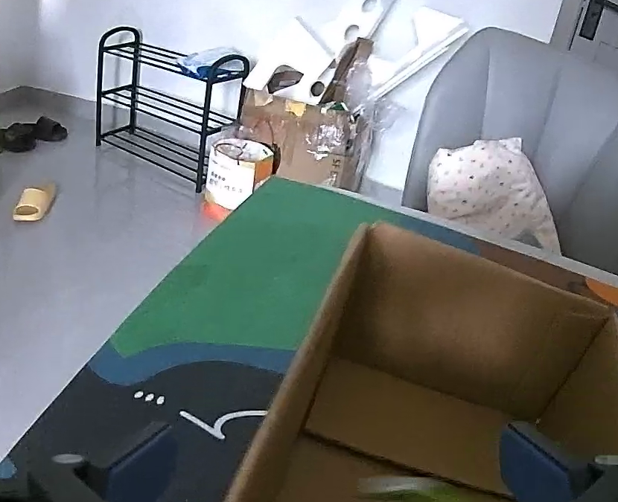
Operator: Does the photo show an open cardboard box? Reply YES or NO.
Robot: YES.
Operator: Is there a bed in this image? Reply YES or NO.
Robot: NO.
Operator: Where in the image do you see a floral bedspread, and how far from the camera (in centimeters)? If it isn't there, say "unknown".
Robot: unknown
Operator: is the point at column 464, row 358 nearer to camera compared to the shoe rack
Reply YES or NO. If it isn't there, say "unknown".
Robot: YES.
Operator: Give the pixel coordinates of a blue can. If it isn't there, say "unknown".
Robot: unknown
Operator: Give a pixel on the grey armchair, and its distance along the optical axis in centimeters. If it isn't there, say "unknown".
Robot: column 538, row 150, 103cm
